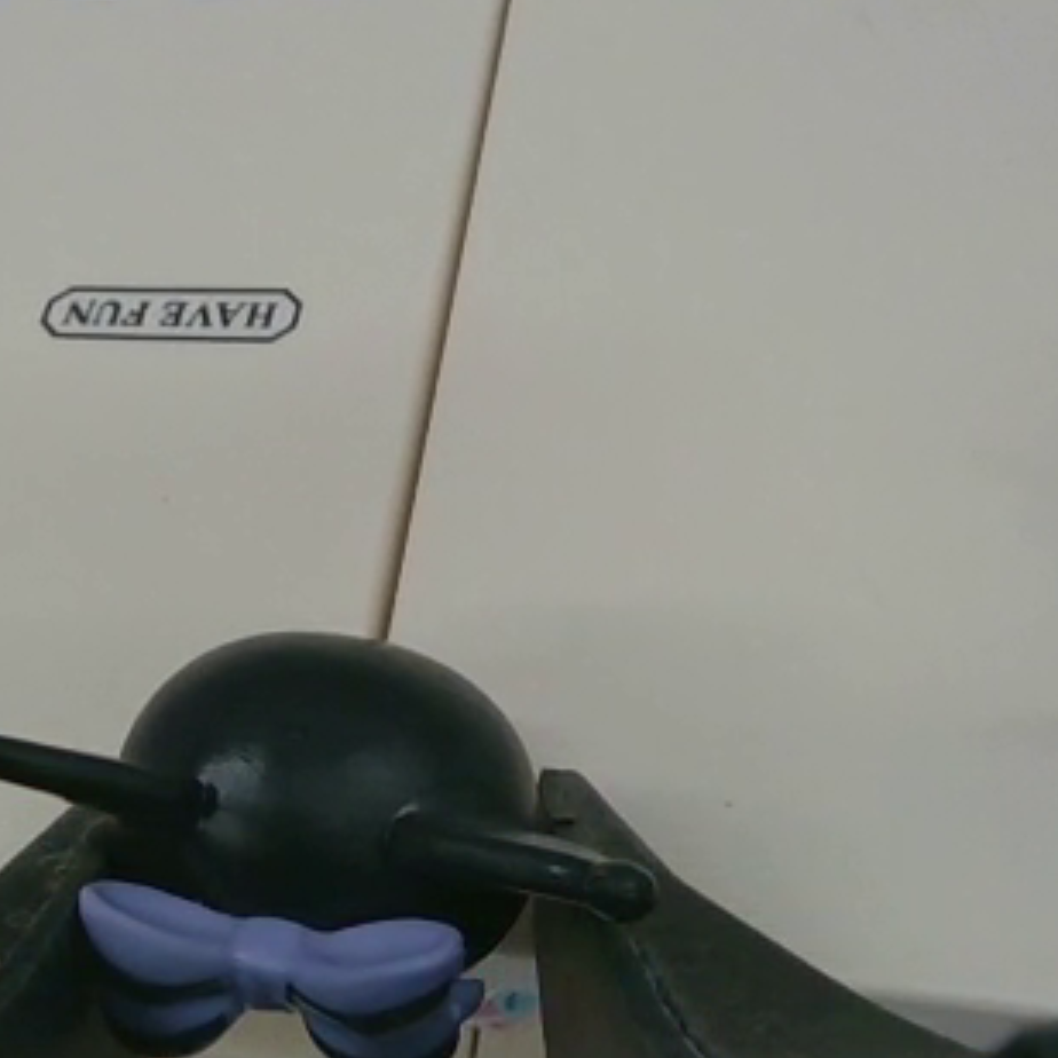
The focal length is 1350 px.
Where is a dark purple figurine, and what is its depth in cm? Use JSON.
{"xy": [321, 850], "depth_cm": 11.6}
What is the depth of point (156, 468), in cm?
18.9
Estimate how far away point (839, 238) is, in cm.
18.8
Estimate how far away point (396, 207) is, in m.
0.203
